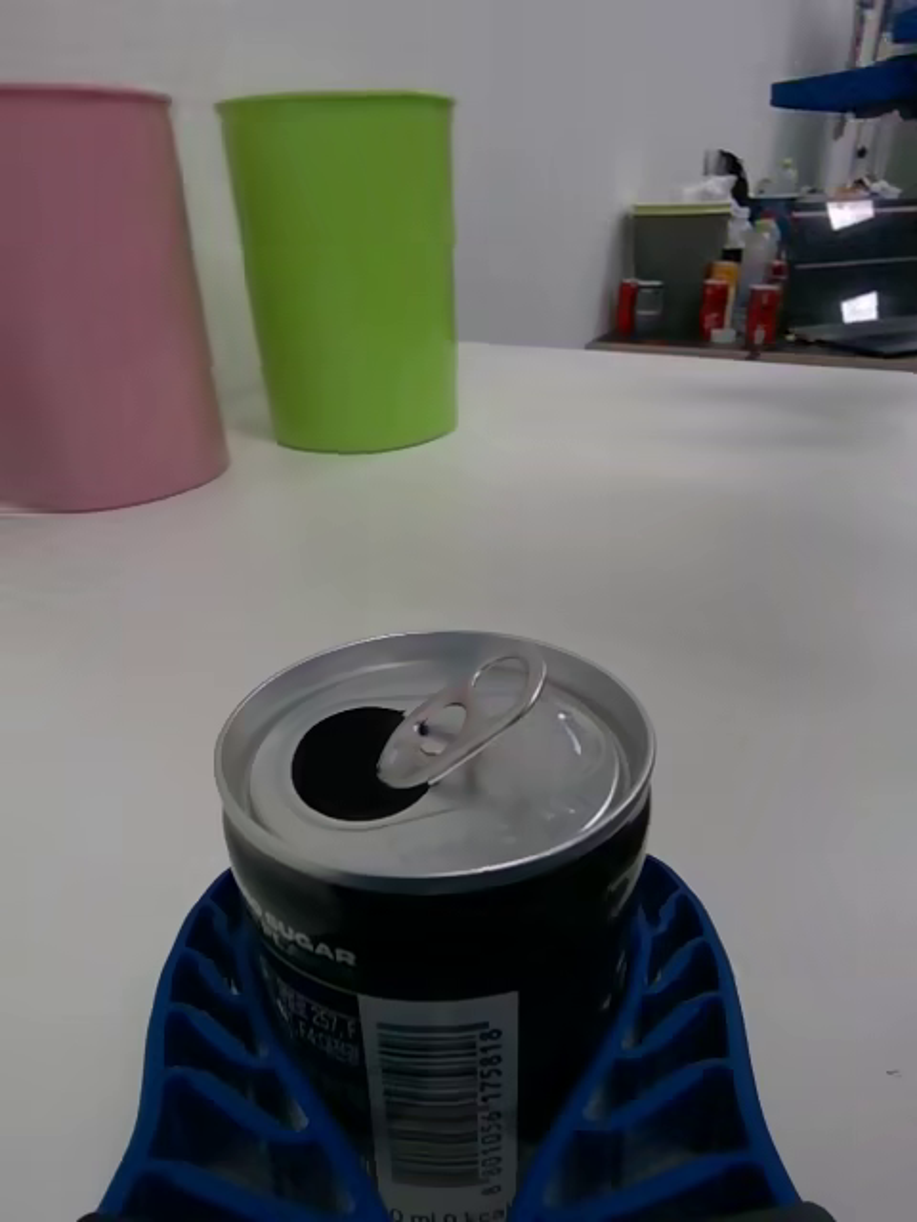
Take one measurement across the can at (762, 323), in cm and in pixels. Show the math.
Actual size ≈ 11.2 cm
Endpoints: (761, 347), (765, 286)
Size in the image = √((765 − 761)² + (347 − 286)²) = 61 px
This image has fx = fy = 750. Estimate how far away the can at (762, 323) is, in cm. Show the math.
Depth = focal length × actual size ÷ size in the image = 750 × 11.2 ÷ 61 = 137.7 cm
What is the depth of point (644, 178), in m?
1.550
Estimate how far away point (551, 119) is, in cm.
115.0
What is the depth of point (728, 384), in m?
0.692
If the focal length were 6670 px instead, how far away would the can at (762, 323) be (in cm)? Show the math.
Depth = focal length × actual size ÷ size in the image = 6670 × 11.2 ÷ 61 = 1224.7 cm
